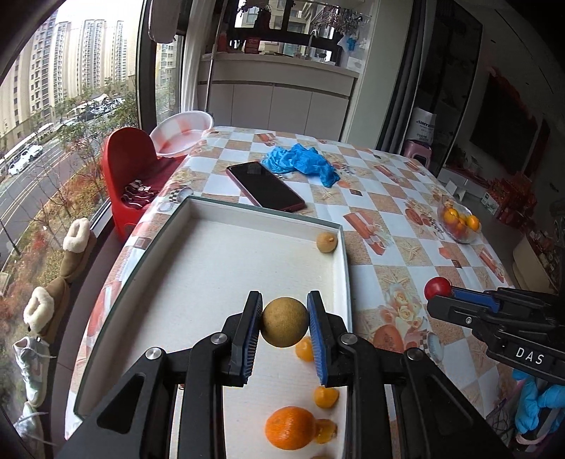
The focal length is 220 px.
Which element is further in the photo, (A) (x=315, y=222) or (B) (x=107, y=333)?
(A) (x=315, y=222)

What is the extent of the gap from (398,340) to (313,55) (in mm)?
2224

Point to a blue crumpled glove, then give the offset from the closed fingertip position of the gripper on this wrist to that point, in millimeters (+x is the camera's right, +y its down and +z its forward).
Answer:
[300, 163], offset (32, -194, 295)

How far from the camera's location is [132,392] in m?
0.047

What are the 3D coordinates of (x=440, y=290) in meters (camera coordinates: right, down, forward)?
(0.121, 0.038, 0.135)

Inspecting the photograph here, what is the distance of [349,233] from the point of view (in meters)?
0.320

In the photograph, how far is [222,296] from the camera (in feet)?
0.691

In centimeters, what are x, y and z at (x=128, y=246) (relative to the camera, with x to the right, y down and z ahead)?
(-20.4, 0.7, 23.1)

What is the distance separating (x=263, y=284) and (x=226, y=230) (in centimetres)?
9.6

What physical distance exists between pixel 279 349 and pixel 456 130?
268.2 cm

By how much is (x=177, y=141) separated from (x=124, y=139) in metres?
0.508

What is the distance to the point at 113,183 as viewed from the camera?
613mm

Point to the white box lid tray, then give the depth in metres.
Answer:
(198, 268), 0.229 metres

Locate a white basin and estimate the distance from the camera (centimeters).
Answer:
[182,132], 113.1 centimeters

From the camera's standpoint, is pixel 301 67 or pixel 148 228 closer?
pixel 148 228

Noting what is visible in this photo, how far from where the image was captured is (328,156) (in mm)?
539

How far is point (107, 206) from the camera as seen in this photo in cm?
79.6

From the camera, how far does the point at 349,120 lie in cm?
141.3

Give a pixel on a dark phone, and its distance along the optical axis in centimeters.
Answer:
(266,186), 36.3 centimeters

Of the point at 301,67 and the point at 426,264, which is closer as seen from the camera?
the point at 426,264

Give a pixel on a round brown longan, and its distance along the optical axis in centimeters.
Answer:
[285, 322], 10.1 centimeters

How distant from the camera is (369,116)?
4.415 ft

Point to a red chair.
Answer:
[131, 177]
